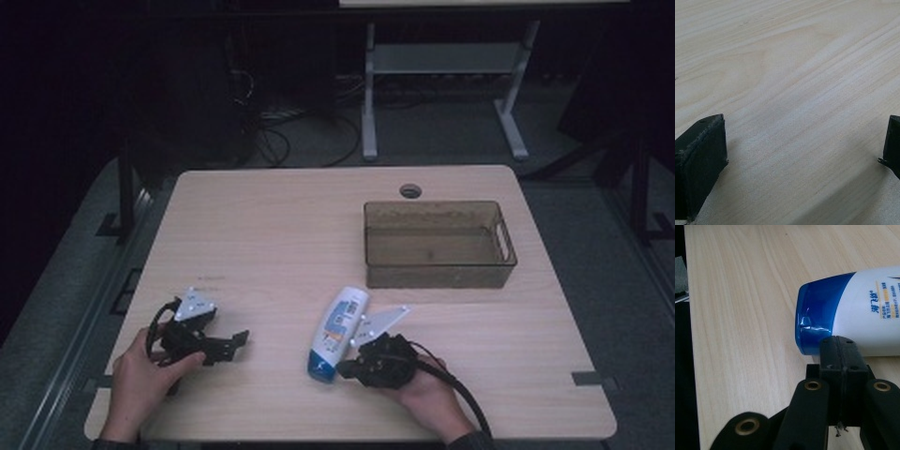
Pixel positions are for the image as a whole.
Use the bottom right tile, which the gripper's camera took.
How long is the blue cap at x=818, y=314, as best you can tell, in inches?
~1.8 inches.
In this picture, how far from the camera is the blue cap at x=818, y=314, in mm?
~118 millimeters.
